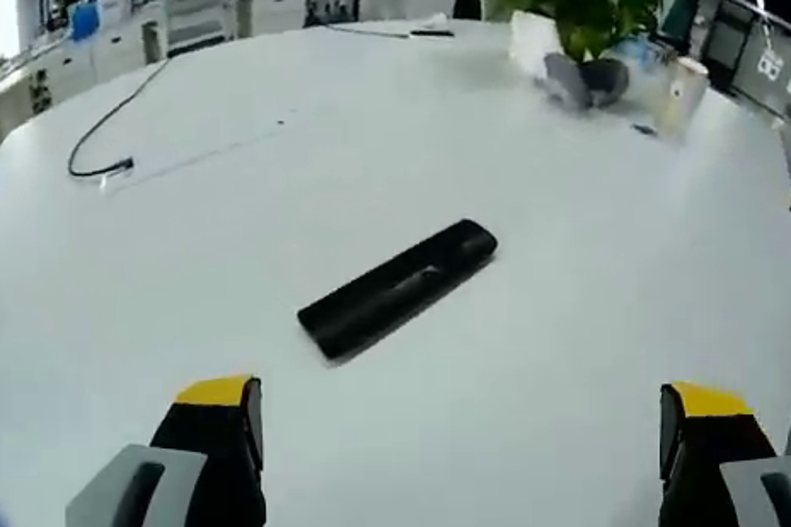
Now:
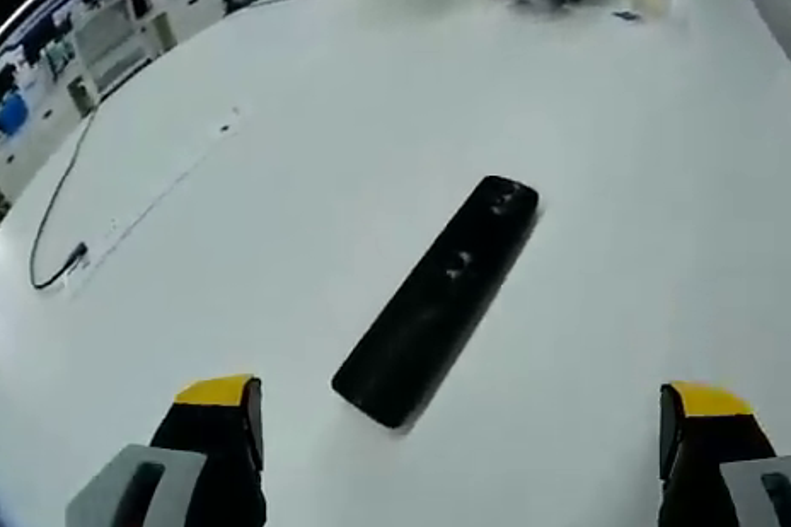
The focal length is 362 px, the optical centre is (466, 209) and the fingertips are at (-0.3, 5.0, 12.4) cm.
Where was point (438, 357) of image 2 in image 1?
[382, 325]
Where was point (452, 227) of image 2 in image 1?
[425, 244]
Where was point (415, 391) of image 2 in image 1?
[355, 340]
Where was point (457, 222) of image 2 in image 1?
[430, 242]
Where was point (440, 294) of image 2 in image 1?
[399, 284]
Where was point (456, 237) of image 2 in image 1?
[425, 252]
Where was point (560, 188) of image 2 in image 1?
[522, 246]
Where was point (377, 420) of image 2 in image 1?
[322, 349]
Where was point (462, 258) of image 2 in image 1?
[428, 269]
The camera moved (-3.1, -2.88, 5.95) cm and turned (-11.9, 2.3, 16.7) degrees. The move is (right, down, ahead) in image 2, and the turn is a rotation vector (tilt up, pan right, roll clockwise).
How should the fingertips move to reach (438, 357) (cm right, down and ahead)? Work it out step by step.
Same point in image 1: (382, 325)
Lens distortion: small
With the camera's turn undone = (382, 325) rotated by (11.9, -2.3, -16.7) degrees = (396, 268)
Shift in y = 268 − 357 = -89 px
Pixels from centre = 268 − 209 = 59 px
Depth = (focal length × move down − pixels from centre × move ahead) / shift = (362 × (-2.88) − 59 × 5.95) / (-89) = (-1042.56 − 351.05) / (-89) = -1393.61 / (-89) = 15.7 cm
Right of the camera ≈ -1.3 cm
Down from the camera ≈ 6.8 cm
From the fingertips = (right, down, depth) − fingertips = (-1.3, 6.8, 15.7) − (-0.3, 5.0, 12.4) = (-1.0, 1.8, 3.3) cm
Between the fingers? no
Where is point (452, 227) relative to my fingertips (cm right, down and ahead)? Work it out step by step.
Same point in image 1: (425, 244)
Lens distortion: small
With the camera's turn undone = (425, 244) rotated by (11.9, -2.3, -16.7) degrees = (411, 182)
Shift in y = 182 − 227 = -45 px
Pixels from centre = 182 − 209 = -27 px
Depth = (focal length × move down − pixels from centre × move ahead) / shift = (362 × (-2.88) − (-27) × 5.95) / (-45) = (-1042.56 − (-160.65)) / (-45) = -881.91 / (-45) = 19.6 cm
Right of the camera = (x − centre x) × depth / focal length = (452 − 466) × 19.6 / 362 = -0.8 cm
Down from the camera = (y − centre y) × depth / focal length = (227 − 209) × 19.6 / 362 = 1.0 cm
From the fingertips = (right, down, depth) − fingertips = (-0.8, 1.0, 19.6) − (-0.3, 5.0, 12.4) = (-0.5, -4.0, 7.2) cm
Between the fingers? no
